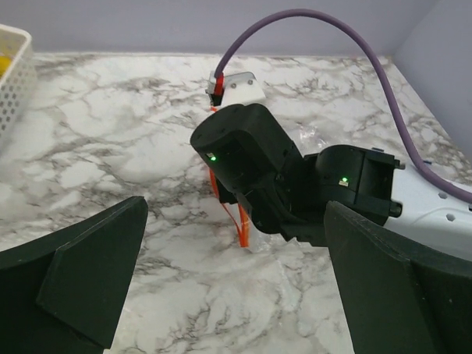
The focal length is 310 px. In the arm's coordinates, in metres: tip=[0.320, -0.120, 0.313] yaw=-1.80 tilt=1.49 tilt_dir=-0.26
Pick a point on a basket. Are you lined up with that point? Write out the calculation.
Basket: pixel (13, 90)
Where the gripper would land if it went straight down: (169, 314)
Error right in the image ≈ -0.255 m
Error up in the image ≈ 0.263 m
Image right, in the arm's axes = (cos(yaw), sin(yaw)) = (cos(-1.80), sin(-1.80)) = (-0.227, -0.974)
Image up, in the arm's axes = (-sin(yaw), cos(yaw)) = (0.974, -0.227)
Move = error right × image right + error up × image up = -0.255 × (-0.227, -0.974) + 0.263 × (0.974, -0.227) = (0.314, 0.189) m
Target = tip + move = (0.320, -0.120) + (0.314, 0.189) = (0.634, 0.069) m
Distance to move = √(0.314² + 0.189²) = 0.366 m
Lined up (within 0.02 m)? 0.366 ≥ 0.02, so no
